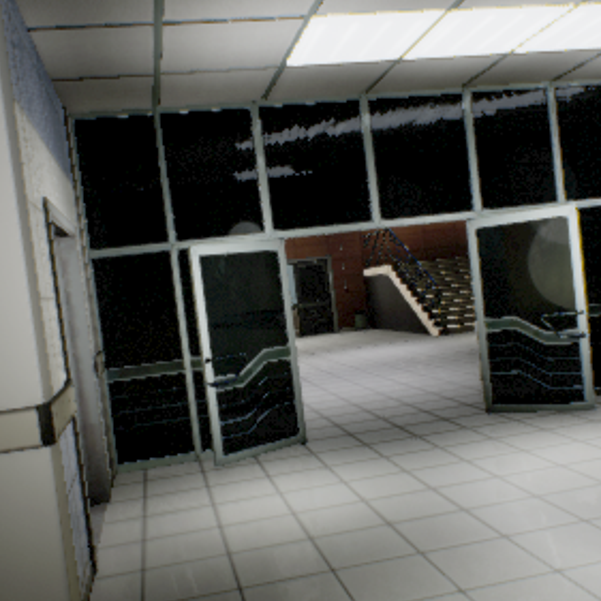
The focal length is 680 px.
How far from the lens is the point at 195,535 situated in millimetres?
4357

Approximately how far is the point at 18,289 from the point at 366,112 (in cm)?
462

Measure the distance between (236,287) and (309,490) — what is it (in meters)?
2.04

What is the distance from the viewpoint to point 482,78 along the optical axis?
6691 mm

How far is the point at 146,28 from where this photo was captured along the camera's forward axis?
4.46 m

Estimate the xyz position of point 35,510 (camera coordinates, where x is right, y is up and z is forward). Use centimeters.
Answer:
(-115, -91, 289)

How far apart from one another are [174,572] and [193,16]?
3377 millimetres

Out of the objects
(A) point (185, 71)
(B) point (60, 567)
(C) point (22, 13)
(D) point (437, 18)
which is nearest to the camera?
(B) point (60, 567)

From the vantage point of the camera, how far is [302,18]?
464cm

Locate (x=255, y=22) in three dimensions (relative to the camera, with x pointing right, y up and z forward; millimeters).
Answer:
(-309, 1837, 4595)

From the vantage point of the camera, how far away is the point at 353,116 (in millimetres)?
6731

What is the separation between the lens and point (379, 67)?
593 centimetres

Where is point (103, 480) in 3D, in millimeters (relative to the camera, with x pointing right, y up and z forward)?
(-1551, -1415, 5271)

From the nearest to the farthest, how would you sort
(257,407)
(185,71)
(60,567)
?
(60,567)
(185,71)
(257,407)

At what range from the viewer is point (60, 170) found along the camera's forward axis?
5095 millimetres

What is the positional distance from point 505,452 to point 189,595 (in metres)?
3.03

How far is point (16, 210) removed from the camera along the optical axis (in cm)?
288

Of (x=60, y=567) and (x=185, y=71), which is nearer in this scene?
(x=60, y=567)

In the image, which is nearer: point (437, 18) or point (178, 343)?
point (437, 18)

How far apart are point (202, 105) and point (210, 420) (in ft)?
9.49

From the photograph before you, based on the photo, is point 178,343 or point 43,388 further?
point 178,343

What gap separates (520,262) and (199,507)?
392cm

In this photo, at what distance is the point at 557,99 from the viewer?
7210 mm
